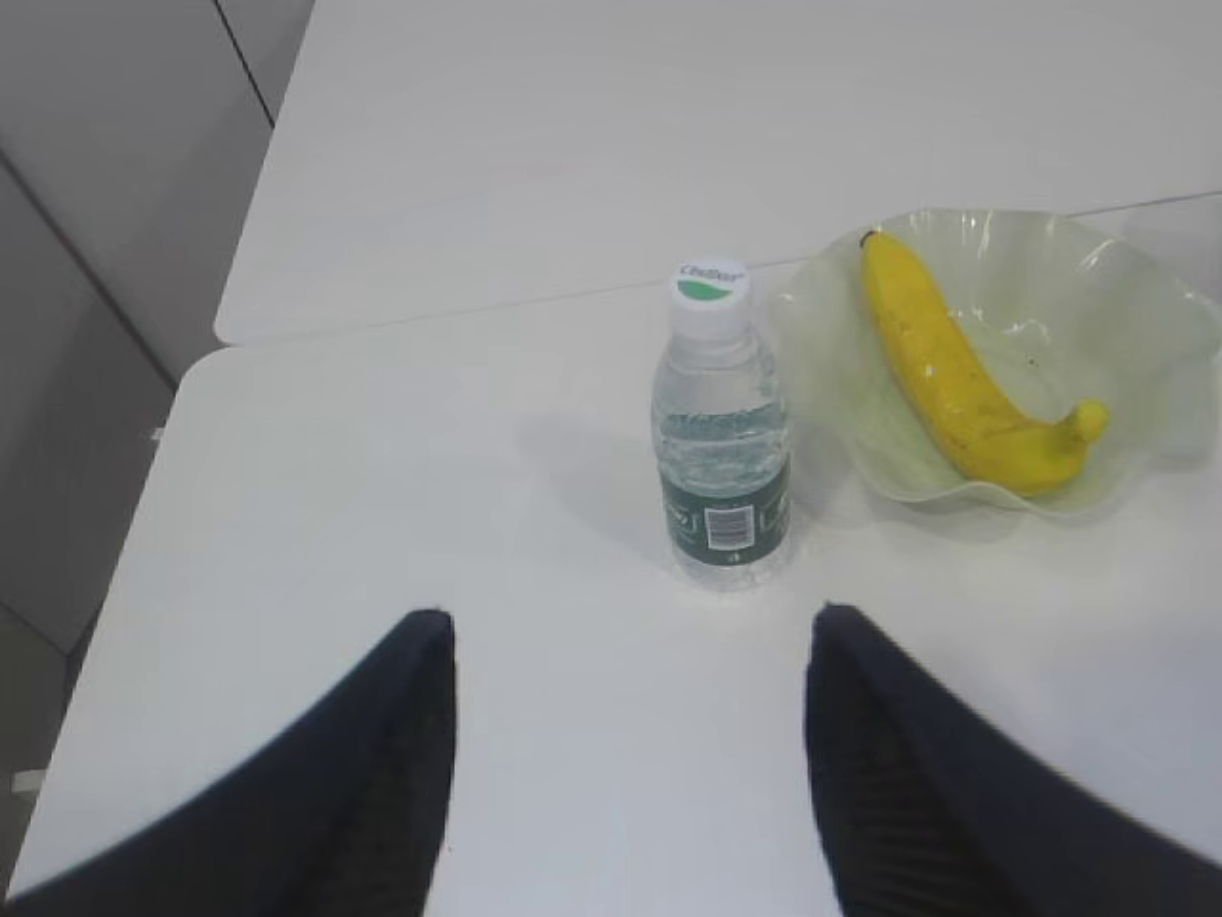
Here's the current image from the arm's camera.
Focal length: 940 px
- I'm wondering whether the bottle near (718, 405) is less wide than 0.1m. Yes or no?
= yes
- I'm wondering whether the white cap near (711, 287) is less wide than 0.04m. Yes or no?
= yes
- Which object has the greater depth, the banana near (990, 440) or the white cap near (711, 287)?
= banana
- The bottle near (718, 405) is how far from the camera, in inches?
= 14.4
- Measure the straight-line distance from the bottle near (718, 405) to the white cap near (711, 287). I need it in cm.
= 5.3
